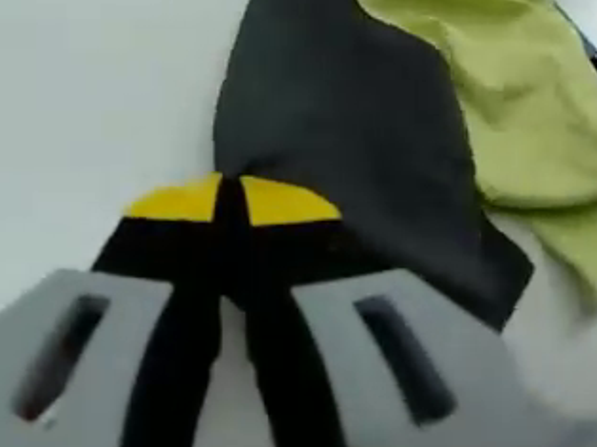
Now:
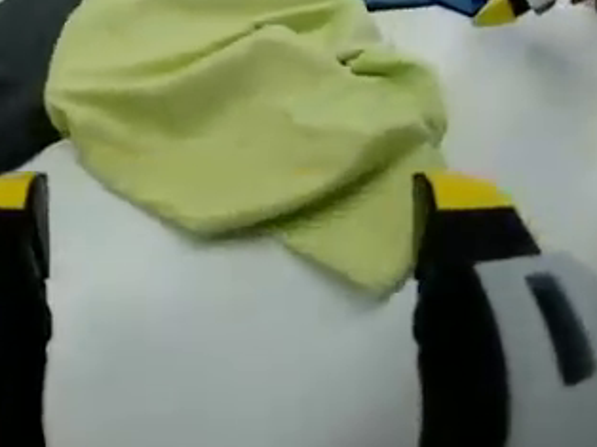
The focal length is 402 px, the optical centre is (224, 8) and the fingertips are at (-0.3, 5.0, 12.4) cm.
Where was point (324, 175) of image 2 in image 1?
[592, 183]
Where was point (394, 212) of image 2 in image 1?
out of view
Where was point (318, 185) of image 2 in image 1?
[587, 190]
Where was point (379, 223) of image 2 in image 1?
out of view
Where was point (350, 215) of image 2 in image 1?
out of view
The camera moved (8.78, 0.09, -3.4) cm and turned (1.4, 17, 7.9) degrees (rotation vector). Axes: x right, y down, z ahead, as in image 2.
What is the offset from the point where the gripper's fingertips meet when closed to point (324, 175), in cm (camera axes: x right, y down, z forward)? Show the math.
Match in image 1: (592, 183)
Lens distortion: too large to triangulate
Depth by eye ≈ 17.8 cm
Right of the camera ≈ 4.8 cm
Down from the camera ≈ 8.1 cm
From the fingertips = (right, down, depth) - fingertips = (4.8, 8.1, 17.8) - (-0.3, 5.0, 12.4) = (5.1, 3.1, 5.4) cm
Would the fingertips close on that exact spot? no
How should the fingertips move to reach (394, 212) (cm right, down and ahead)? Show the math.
Match in image 1: out of view, so can't triangulate
Depth by eye ≈ 17.9 cm
Right of the camera ≈ 9.0 cm
Down from the camera ≈ 10.7 cm
From the fingertips = (right, down, depth) - fingertips = (9.0, 10.7, 17.9) - (-0.3, 5.0, 12.4) = (9.3, 5.7, 5.5) cm
Would the fingertips close on that exact spot? no
